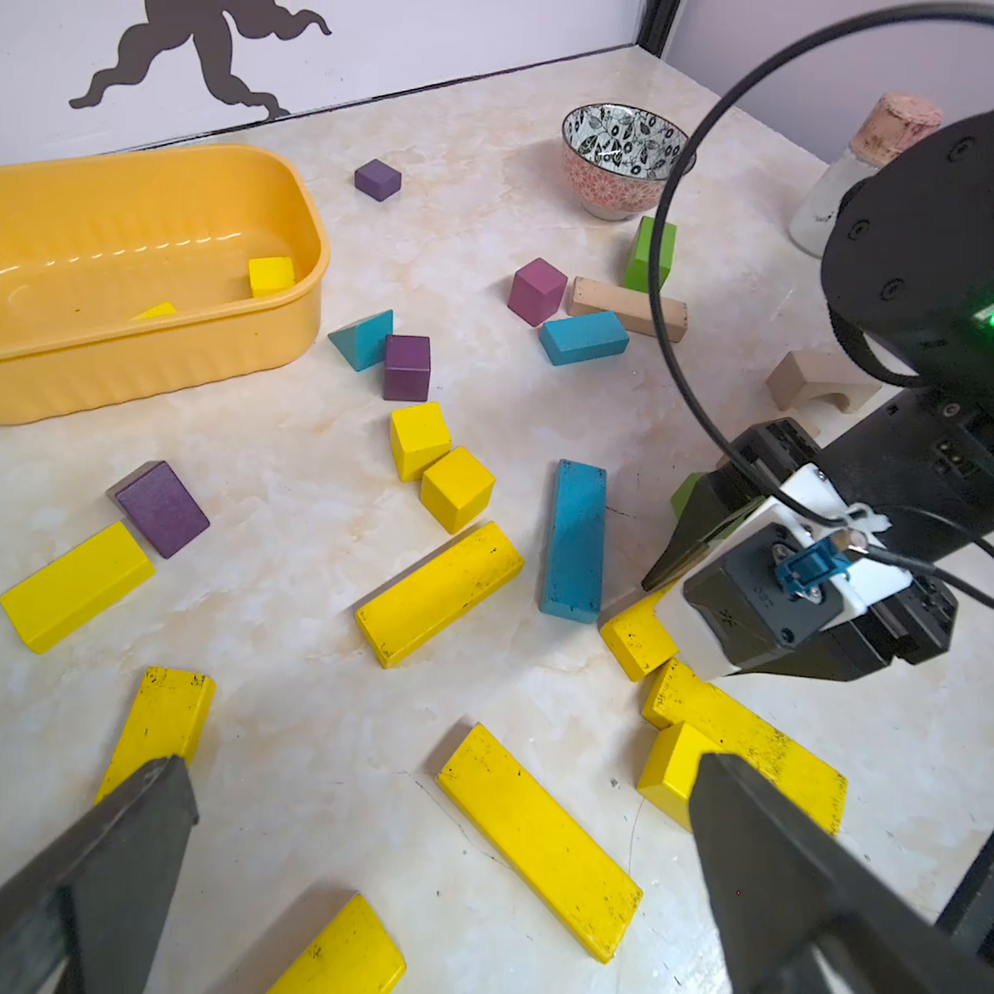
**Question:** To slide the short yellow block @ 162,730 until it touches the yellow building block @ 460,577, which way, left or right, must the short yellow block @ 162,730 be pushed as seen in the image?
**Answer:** right

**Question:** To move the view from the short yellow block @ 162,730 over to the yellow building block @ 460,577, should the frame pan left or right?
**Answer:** right

